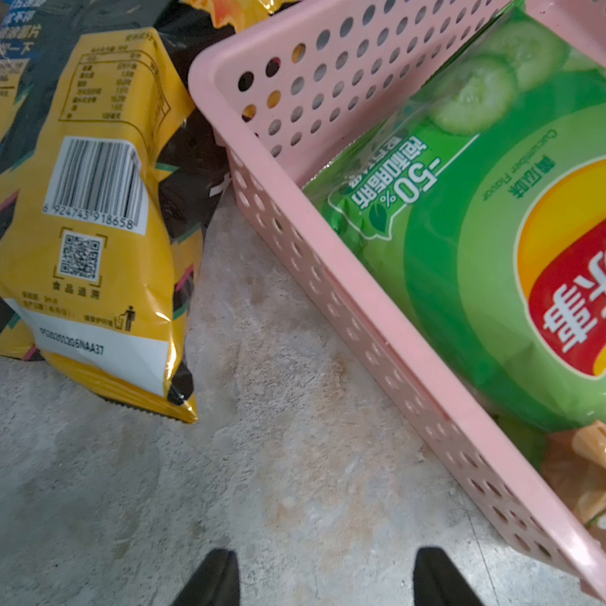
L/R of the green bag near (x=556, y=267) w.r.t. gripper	right
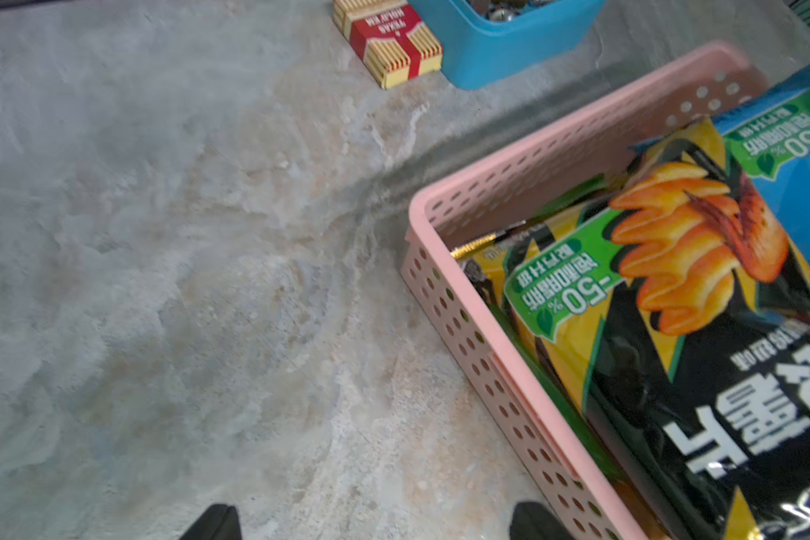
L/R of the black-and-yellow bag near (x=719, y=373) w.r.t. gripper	right
